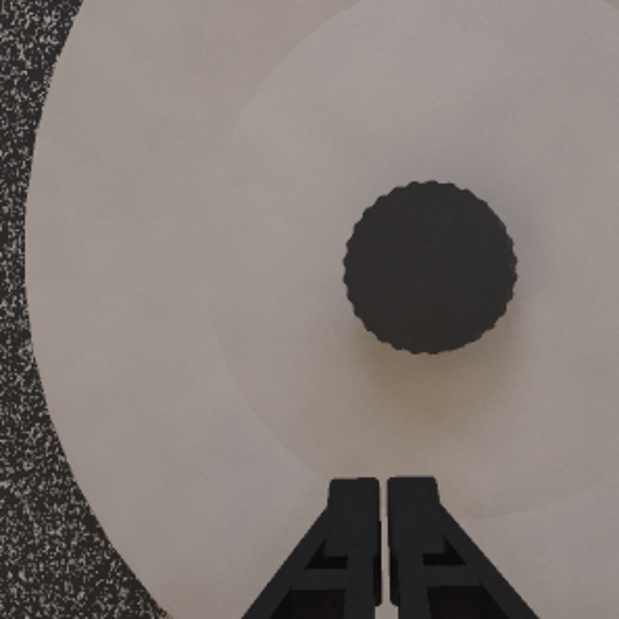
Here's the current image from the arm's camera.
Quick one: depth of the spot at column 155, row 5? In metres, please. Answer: 0.18 m or so.
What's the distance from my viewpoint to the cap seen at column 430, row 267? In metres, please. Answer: The depth is 0.14 m.
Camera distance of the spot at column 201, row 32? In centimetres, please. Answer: I'd estimate 18 cm.
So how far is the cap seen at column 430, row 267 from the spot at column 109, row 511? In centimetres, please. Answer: About 12 cm, straight-line.
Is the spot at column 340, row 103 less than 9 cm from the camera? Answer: no
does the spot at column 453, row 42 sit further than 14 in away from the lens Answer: no
